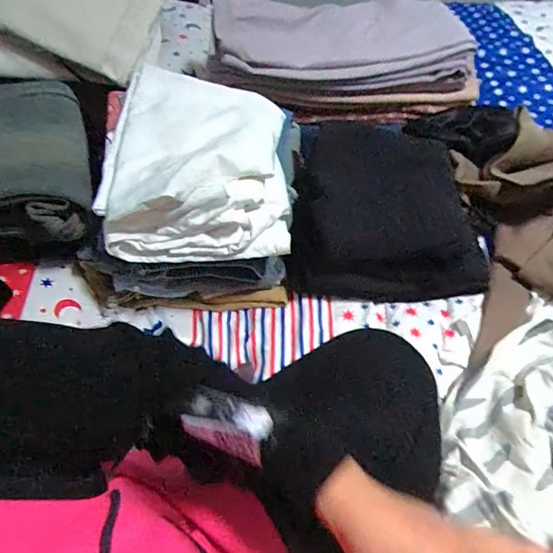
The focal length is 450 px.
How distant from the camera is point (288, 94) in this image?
2.699 feet

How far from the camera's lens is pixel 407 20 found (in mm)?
841

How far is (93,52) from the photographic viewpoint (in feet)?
2.686

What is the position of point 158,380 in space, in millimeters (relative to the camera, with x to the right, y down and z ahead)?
(-106, 93, 403)

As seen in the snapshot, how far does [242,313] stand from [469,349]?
32.7cm

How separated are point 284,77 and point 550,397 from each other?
64.5 cm

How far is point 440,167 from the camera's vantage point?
0.696 m

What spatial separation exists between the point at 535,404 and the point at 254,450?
1.184 feet

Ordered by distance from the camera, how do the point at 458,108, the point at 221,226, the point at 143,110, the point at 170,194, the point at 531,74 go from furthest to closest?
the point at 531,74, the point at 458,108, the point at 143,110, the point at 221,226, the point at 170,194

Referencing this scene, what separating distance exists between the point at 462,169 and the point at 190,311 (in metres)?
0.480

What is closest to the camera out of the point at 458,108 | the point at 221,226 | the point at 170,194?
the point at 170,194

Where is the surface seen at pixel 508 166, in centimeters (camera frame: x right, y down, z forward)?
(37.3, -17.6, 72.2)

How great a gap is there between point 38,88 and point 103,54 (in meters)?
0.197

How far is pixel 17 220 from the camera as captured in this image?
0.562 m

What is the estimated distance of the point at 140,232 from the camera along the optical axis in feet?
1.814

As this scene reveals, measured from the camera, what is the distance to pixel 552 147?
704 millimetres

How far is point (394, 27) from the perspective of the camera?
0.847m

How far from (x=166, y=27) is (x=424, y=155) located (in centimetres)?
70.1

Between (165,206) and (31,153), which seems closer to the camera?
(165,206)

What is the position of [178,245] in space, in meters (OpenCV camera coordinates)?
(-0.123, -0.039, 0.563)

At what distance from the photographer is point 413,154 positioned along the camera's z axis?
701mm

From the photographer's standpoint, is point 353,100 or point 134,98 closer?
point 134,98

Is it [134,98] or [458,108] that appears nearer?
[134,98]
